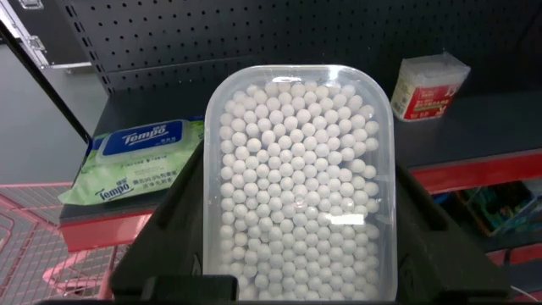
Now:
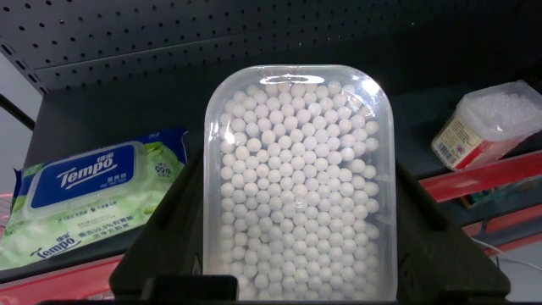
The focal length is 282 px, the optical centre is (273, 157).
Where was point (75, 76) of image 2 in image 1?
[137, 80]
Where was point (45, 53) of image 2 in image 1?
[118, 60]
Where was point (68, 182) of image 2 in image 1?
[130, 141]
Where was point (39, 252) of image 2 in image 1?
[101, 192]
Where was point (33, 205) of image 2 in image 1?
[104, 153]
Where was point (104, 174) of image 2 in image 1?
[158, 137]
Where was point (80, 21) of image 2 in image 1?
[149, 36]
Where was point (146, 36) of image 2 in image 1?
[196, 50]
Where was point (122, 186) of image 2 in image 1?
[172, 145]
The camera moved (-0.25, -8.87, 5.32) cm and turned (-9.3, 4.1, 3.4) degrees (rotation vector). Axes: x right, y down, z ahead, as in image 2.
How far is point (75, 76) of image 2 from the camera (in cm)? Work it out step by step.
In image 1: (137, 80)
Lens distortion: small
Without the rotation = (137, 80) rotated by (9.3, -4.1, -3.4) degrees = (96, 34)
Disparity in y = 34 - 76 = -42 px
Pixels from centre = 34 - 157 = -123 px
Depth = (focal length * move down - pixels from centre * move ahead) / disparity = (282 * (-8.87) - (-123) * 5.32) / (-42) = (-2501.34 - (-654.36)) / (-42) = -1846.98 / (-42) = 44.0 cm
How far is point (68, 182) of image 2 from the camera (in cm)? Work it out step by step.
In image 1: (130, 141)
Lens distortion: small
Without the rotation = (130, 141) rotated by (9.3, -4.1, -3.4) degrees = (98, 102)
Disparity in y = 102 - 182 = -80 px
Pixels from centre = 102 - 157 = -55 px
Depth = (focal length * move down - pixels from centre * move ahead) / disparity = (282 * (-8.87) - (-55) * 5.32) / (-80) = (-2501.34 - (-292.6)) / (-80) = -2208.74 / (-80) = 27.6 cm
